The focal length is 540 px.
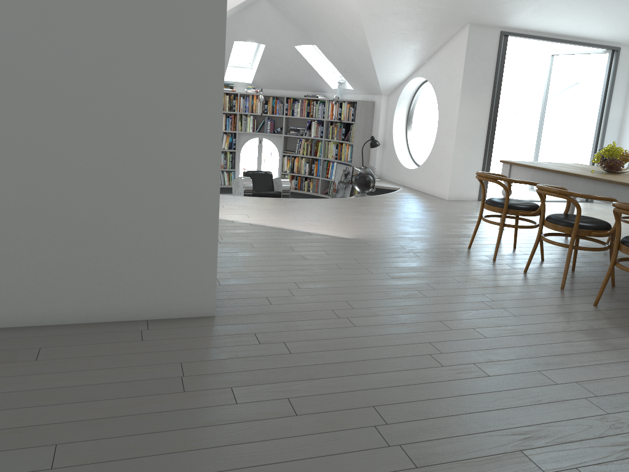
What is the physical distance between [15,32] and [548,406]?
9.43ft

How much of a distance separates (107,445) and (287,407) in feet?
2.23

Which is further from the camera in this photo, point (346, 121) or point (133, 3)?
point (346, 121)

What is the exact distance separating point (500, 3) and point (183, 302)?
19.8 feet

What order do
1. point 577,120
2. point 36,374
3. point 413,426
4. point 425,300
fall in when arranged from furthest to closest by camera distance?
1. point 577,120
2. point 425,300
3. point 36,374
4. point 413,426

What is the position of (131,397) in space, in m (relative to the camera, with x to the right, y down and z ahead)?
(-0.73, 0.71, 2.17)

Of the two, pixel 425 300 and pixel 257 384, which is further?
pixel 425 300

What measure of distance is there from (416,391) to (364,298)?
1.16 m

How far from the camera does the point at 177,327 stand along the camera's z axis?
2.86 m

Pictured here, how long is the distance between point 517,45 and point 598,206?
15.5m

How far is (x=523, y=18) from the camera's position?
7.38 metres

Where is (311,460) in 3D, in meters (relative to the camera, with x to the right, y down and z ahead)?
(-0.01, 0.82, 1.87)

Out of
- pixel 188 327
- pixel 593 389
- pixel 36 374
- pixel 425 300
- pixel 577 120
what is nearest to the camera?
pixel 36 374

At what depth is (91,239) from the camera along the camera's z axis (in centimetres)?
275

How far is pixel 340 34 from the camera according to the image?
8188 mm

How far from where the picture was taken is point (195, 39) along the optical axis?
2703 mm

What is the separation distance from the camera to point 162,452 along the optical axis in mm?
1849

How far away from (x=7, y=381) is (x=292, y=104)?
30.4ft

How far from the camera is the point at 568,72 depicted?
36.5m

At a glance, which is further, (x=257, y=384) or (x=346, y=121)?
(x=346, y=121)

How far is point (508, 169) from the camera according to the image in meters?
5.38

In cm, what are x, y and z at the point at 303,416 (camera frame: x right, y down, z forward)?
(-4, 77, 213)

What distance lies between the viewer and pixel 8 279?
8.75 ft
